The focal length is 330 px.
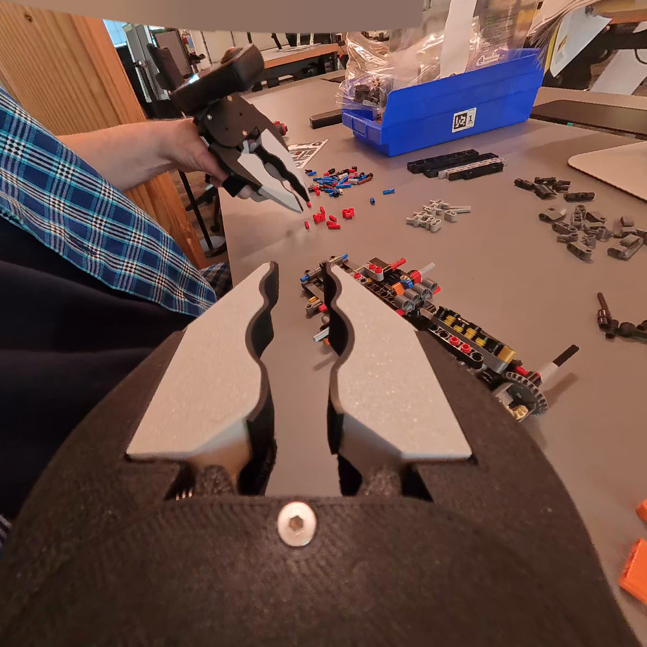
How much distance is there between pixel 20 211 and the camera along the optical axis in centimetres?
16.4

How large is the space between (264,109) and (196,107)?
98.5 centimetres

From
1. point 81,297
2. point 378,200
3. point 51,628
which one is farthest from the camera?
point 378,200

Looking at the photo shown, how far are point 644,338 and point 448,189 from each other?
0.935 ft

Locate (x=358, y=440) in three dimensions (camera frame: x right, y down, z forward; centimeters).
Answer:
(0.7, 2.4, 7.2)

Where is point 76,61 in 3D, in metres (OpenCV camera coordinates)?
(-0.436, -0.461, 0.512)

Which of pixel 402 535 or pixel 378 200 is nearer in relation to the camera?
pixel 402 535

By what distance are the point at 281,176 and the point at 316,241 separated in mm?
104

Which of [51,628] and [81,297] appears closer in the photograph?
[51,628]

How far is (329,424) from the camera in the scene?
0.266 ft

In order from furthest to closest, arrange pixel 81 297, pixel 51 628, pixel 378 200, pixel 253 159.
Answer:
pixel 378 200, pixel 253 159, pixel 81 297, pixel 51 628

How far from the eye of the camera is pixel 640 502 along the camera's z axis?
0.174 m

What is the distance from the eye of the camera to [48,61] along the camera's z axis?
0.500 meters

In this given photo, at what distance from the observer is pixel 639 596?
0.146 metres

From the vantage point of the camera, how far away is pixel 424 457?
6.7 cm

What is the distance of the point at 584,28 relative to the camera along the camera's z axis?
1.421 ft

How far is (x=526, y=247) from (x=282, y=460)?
0.972ft

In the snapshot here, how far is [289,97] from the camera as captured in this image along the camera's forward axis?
1.267m

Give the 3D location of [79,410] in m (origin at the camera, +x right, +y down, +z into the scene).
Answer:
(-0.138, 0.049, 0.179)

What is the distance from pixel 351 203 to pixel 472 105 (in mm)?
294

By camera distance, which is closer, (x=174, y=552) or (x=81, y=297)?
(x=174, y=552)

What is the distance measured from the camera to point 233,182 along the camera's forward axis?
380 millimetres

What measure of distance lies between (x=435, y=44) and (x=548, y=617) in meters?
0.784
